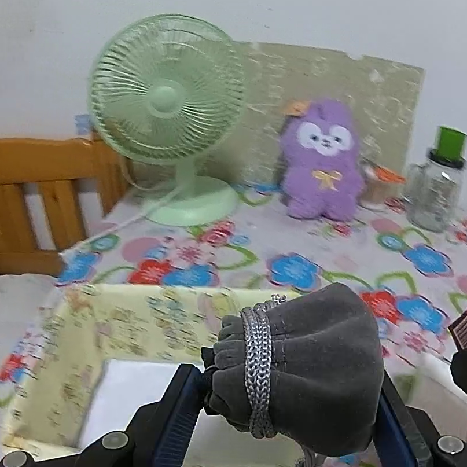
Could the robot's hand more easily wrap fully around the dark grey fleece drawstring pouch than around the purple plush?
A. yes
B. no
A
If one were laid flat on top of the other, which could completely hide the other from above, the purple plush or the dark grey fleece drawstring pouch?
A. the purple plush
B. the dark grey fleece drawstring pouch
A
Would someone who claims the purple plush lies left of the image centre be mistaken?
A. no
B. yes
B
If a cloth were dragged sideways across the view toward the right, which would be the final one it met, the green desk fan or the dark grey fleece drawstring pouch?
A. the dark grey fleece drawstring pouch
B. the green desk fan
A
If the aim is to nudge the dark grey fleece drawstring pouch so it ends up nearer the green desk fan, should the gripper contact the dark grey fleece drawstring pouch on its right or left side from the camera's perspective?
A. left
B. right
B
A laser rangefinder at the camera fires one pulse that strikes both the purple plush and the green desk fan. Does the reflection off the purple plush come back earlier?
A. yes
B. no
B
